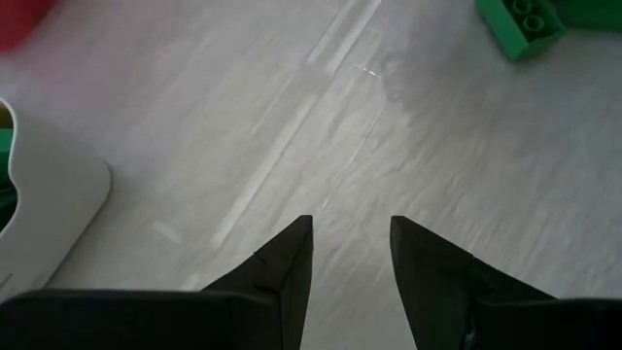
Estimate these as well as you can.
<question>At what distance from the camera does point (300,19) appear?</question>
<answer>25 cm</answer>
<question>which of point (582,160) and the white bin at (44,209) does the camera see from farther away</question>
<answer>Point (582,160)</answer>
<question>Point (337,192) is how far from the camera?</question>
<answer>22 cm</answer>
<question>Estimate the camera's range to point (361,331).</question>
<answer>20 cm</answer>
